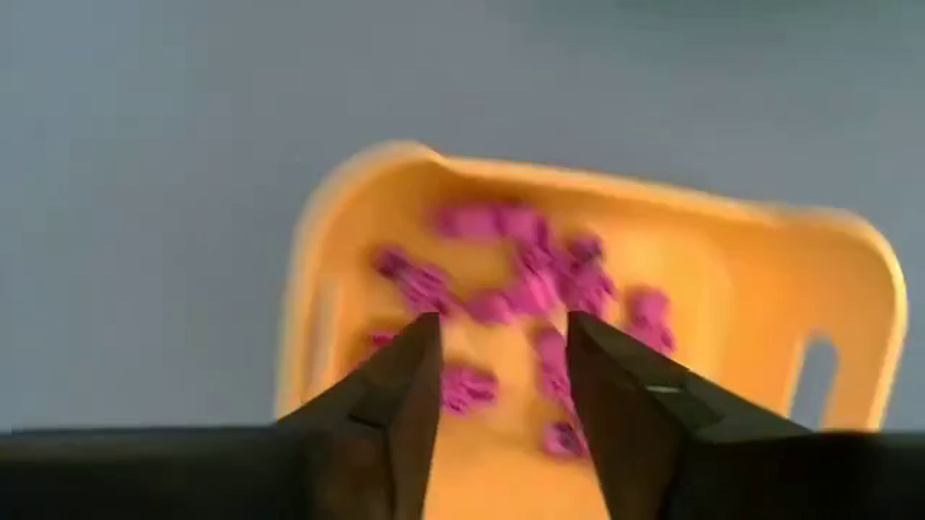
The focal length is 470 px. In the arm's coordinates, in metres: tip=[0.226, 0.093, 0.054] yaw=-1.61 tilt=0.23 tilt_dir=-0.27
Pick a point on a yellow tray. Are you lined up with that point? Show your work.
Yellow tray: pixel (778, 276)
Spot straight below the gripper: (486, 296)
Gap right in the picture ≈ 0.092 m
Gap up in the picture ≈ 0.009 m
Picture right, in the arm's axes = (cos(yaw), sin(yaw)) = (cos(-1.61), sin(-1.61)) = (-0.039, -0.999)
Picture up, in the arm's axes = (-sin(yaw), cos(yaw)) = (0.999, -0.039)
Move = gap right × picture right + gap up × picture up = 0.092 × (-0.039, -0.999) + 0.009 × (0.999, -0.039) = (0.005, -0.092) m
Goal = tip + move = (0.226, 0.093) + (0.005, -0.092) = (0.231, 0.001) m
Distance to move = √(0.005² + (-0.092)²) = 0.092 m
Lined up (within 0.02 m)? 0.092 ≥ 0.02, so no
